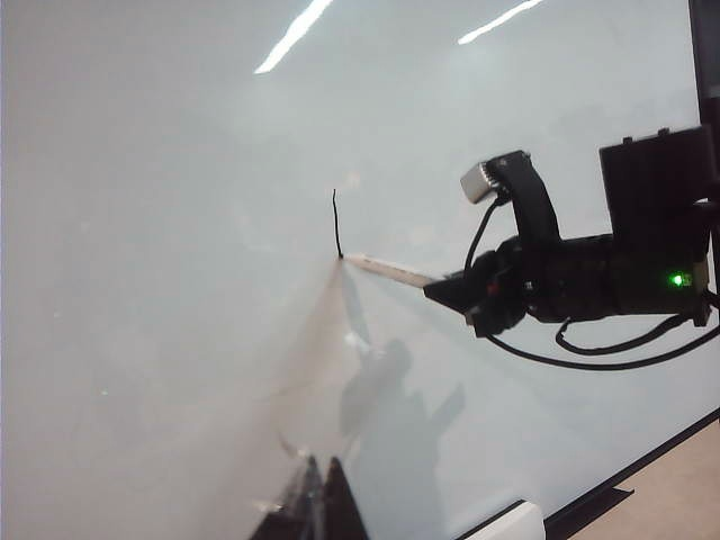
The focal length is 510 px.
Does the whiteboard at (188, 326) appear on the left or right relative to the tool tip? Answer: left
Where along the depth axis is the whiteboard, counting from the camera? Use inches. Digits only. Answer: 17.8
